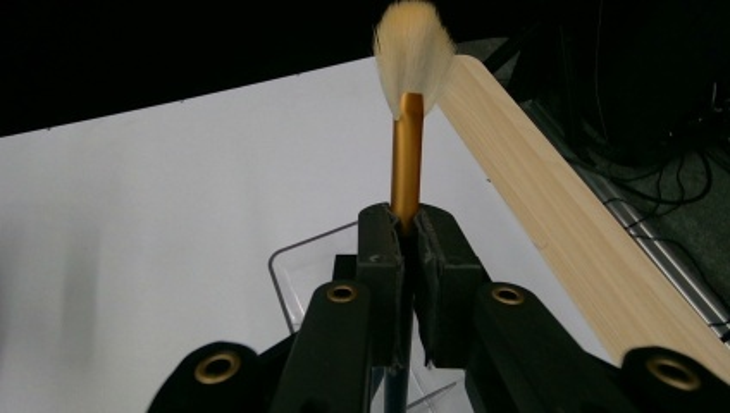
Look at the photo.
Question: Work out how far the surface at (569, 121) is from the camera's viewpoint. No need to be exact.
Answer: Its depth is about 1339 mm.

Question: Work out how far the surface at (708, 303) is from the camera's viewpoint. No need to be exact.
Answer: Its depth is about 1078 mm.

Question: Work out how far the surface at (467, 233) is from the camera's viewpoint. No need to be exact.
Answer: Its depth is about 308 mm.

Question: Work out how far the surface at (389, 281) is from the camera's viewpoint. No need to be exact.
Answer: Its depth is about 75 mm.

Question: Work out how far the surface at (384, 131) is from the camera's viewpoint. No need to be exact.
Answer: Its depth is about 368 mm.

